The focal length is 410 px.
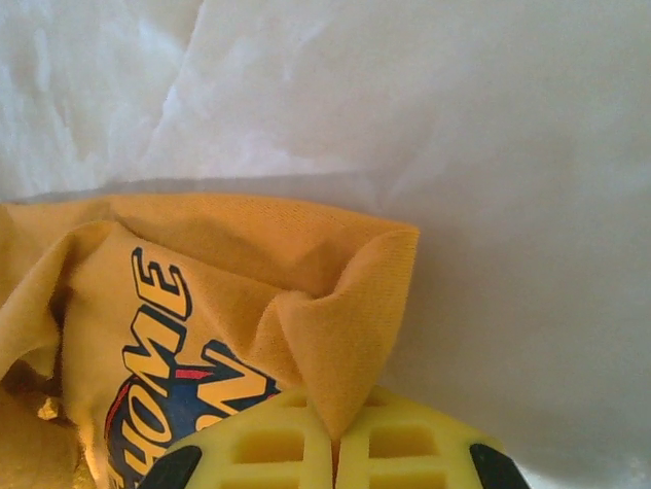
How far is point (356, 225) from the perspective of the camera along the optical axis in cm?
8.9

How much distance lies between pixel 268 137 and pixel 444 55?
0.161ft

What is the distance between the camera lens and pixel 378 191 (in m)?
0.090

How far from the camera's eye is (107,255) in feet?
0.448

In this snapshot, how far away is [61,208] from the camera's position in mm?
177

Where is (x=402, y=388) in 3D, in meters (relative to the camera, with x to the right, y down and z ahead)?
(0.019, 0.035, 0.097)

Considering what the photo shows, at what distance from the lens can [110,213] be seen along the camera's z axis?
0.148 meters

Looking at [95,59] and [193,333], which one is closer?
[193,333]

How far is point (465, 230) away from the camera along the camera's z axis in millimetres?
80

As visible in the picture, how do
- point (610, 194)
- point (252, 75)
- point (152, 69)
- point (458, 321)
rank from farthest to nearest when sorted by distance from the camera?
point (152, 69)
point (252, 75)
point (458, 321)
point (610, 194)

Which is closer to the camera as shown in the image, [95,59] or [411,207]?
[411,207]

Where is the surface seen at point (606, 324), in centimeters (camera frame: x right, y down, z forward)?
(4.8, 1.4, 6.8)

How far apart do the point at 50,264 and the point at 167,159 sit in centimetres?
6.0

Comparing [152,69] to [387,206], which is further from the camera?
[152,69]

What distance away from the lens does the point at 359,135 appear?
90 millimetres

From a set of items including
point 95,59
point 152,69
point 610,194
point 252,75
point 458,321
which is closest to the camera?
point 610,194

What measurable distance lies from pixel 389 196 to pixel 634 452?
0.065 metres

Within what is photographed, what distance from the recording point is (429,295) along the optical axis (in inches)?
3.46

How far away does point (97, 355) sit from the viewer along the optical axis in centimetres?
14.6

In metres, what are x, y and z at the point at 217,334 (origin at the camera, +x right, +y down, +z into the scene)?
(-0.029, 0.024, 0.108)

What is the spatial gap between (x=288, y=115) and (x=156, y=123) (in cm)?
6.0

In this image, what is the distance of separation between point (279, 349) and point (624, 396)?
0.067m

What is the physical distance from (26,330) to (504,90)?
0.571ft
